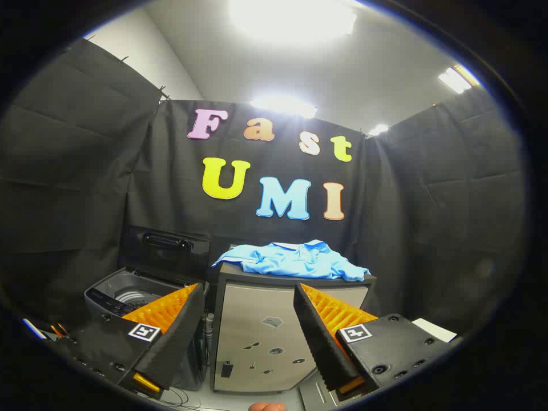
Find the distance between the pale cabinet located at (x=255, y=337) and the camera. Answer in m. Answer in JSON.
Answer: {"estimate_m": 0.332}
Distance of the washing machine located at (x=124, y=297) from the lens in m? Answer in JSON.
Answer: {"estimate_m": 0.420}
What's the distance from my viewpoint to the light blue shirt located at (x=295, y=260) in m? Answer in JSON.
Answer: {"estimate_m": 0.438}
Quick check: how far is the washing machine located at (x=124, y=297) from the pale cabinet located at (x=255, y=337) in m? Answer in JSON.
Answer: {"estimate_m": 0.523}
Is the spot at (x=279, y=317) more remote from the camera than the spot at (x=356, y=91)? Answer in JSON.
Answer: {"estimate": false}
